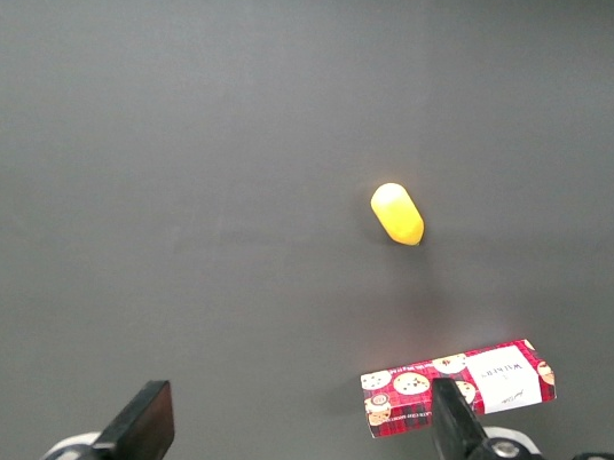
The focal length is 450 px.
[INFO] camera range to the spot at 403,111: 55 cm.
[INFO] camera range to the spot at 47,103: 57 cm.
[INFO] camera range to the spot at 9,76: 57 cm.
[INFO] camera range to the spot at 117,191: 59 cm.
